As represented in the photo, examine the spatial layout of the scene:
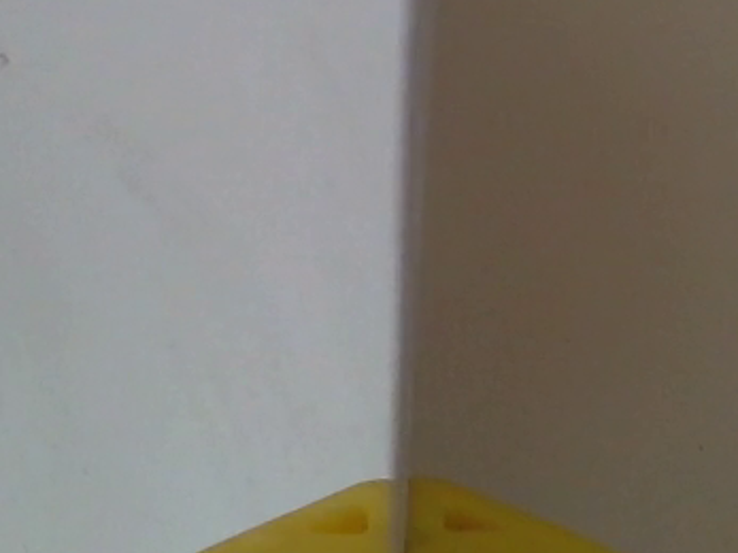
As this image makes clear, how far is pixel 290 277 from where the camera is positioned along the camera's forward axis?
0.147m

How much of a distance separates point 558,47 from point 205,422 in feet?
0.303

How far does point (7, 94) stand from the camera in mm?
149

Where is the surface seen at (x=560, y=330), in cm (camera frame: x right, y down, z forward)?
(3.2, 0.9, 13.8)

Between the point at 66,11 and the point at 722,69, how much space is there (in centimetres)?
10.9

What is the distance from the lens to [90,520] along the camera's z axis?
0.169 metres

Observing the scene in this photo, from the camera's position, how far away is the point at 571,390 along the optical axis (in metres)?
0.140

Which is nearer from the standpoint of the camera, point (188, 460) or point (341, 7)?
point (341, 7)

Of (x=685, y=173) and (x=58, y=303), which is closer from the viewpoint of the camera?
(x=685, y=173)

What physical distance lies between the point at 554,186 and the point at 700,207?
0.023 meters

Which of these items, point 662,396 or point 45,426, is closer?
point 662,396

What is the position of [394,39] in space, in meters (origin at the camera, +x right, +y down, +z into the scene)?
(0.004, -0.038, 0.132)

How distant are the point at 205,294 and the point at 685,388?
0.277 ft

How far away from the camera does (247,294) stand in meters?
0.150

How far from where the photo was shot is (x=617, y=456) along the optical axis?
0.465ft

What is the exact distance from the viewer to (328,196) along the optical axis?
0.142m

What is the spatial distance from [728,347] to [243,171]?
0.086 metres

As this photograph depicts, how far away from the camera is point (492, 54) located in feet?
0.423

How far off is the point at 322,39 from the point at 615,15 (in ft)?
0.155

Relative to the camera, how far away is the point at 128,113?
14.6 cm

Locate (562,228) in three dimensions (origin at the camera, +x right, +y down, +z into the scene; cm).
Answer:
(3.2, -0.8, 13.4)
